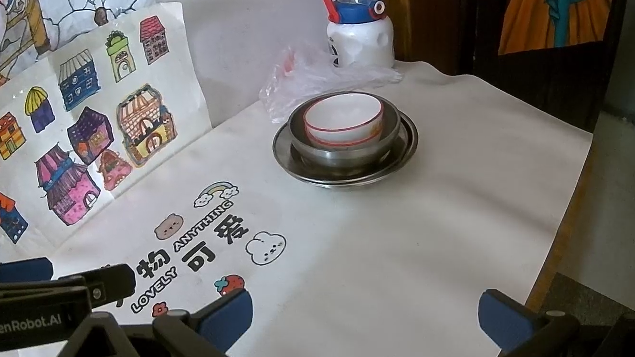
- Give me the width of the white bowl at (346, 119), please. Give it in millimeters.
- About 84 mm.
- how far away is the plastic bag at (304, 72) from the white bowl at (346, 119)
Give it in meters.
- About 0.098 m.
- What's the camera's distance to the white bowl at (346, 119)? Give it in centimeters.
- About 36.2 cm.
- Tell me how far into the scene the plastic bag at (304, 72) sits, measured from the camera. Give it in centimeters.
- About 40.1 cm.
